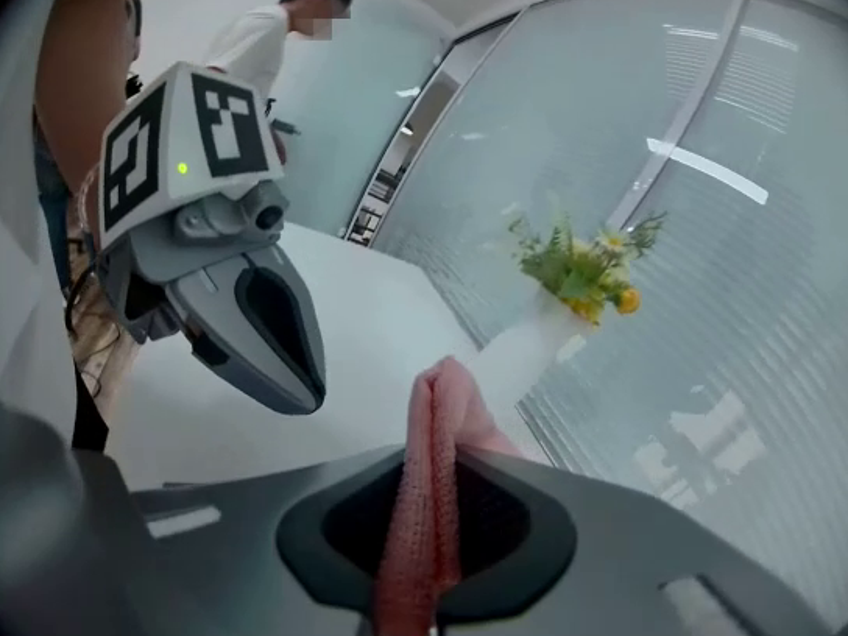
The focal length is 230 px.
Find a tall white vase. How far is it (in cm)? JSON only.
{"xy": [512, 363], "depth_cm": 29.3}
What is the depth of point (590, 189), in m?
0.43
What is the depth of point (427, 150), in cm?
106.5
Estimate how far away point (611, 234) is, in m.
0.21
